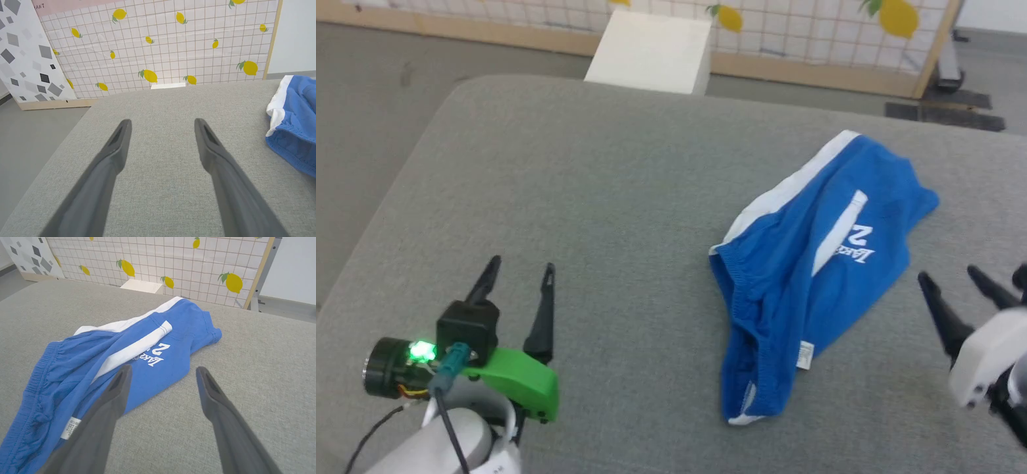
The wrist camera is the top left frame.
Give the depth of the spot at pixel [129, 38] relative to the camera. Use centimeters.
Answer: I'd estimate 86.5cm.
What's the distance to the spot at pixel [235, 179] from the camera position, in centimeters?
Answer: Around 6.8cm.
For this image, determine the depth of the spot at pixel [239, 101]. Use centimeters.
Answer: 37.8cm, roughly.
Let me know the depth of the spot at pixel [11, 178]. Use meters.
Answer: Somewhere near 0.786m.
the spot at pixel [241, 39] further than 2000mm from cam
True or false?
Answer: False.
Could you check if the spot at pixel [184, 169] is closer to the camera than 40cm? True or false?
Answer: True.
